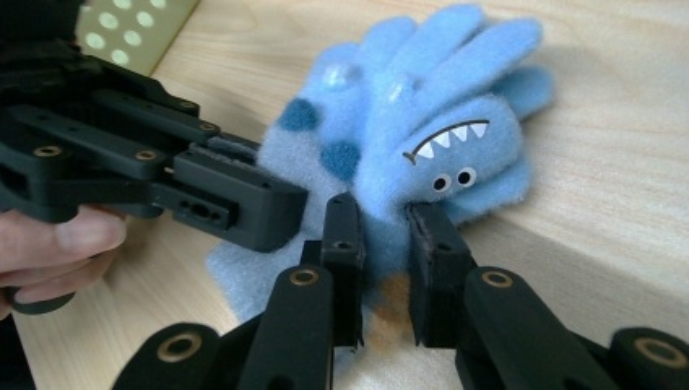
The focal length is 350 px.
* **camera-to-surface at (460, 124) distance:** 8.1 centimeters
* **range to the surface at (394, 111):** 9.1 centimeters
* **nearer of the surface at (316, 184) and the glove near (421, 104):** the glove near (421, 104)
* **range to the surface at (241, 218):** 10.9 centimeters
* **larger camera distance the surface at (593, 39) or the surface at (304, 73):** the surface at (304, 73)
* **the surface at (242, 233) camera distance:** 11.0 centimeters
